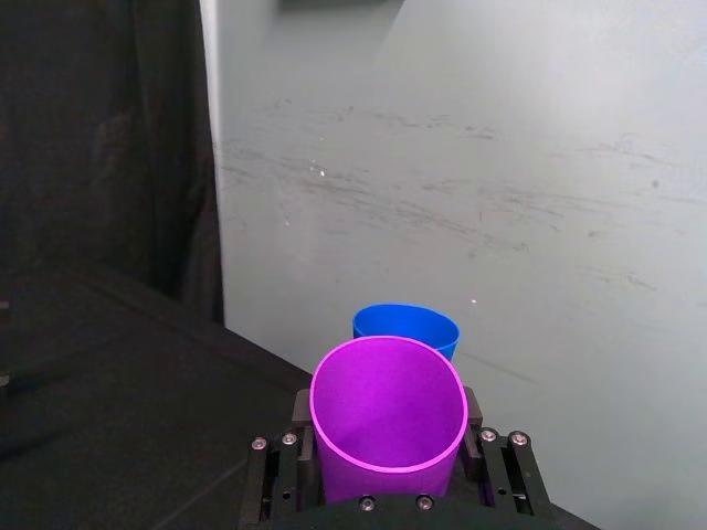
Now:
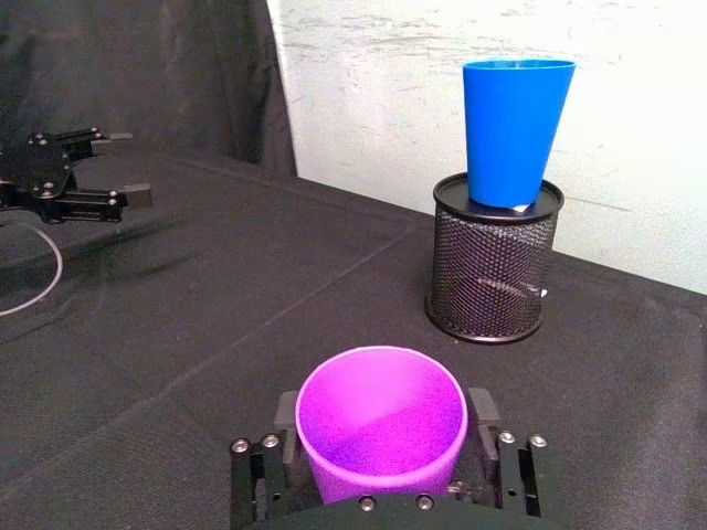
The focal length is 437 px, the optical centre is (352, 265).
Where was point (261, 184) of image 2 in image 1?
[169, 328]
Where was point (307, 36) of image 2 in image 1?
[246, 165]
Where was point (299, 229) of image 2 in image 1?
[197, 399]
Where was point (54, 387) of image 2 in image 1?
out of view
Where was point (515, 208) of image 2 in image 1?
hidden
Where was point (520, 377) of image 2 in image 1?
out of view
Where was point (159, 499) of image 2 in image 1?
out of view
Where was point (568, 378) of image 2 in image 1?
out of view
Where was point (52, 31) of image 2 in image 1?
out of view
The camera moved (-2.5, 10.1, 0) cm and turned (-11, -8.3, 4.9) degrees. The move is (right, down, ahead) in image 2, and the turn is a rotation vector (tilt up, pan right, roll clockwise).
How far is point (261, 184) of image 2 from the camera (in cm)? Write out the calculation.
In image 1: (169, 328)
Lens distortion: small
With the camera's turn undone = (169, 328) rotated by (11, 8.3, -4.9) degrees = (243, 255)
Shift in y = 255 − 184 = 71 px
Pixels from centre = 255 − 265 = -10 px
Depth = (focal length × move down − pixels from centre × move ahead) / shift = (437 × 10.1 − (-10) × 0) / 71 = (4413.7 − 0) / 71 = 4413.7 / 71 = 62.2 cm
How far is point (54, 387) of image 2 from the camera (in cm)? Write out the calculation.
In image 1: out of view, so can't triangulate
Depth ≈ 29.0 cm
